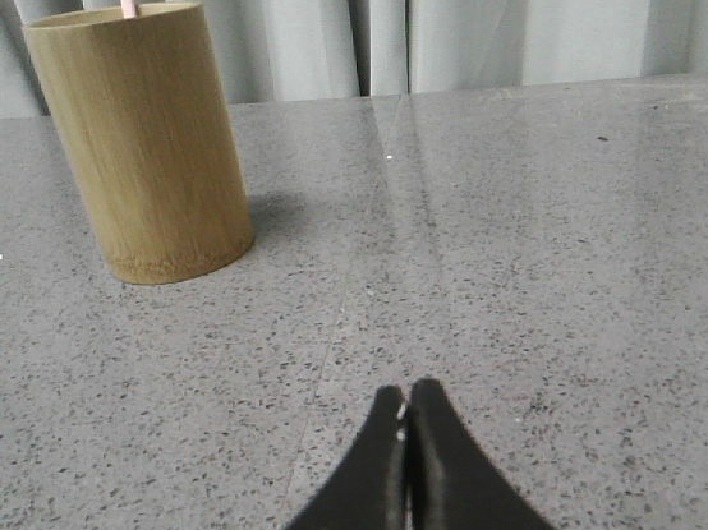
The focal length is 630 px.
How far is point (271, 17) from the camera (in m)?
0.648
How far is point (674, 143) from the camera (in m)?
0.455
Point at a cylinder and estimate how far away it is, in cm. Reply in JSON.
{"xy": [145, 139], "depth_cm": 29.1}
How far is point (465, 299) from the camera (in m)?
0.290
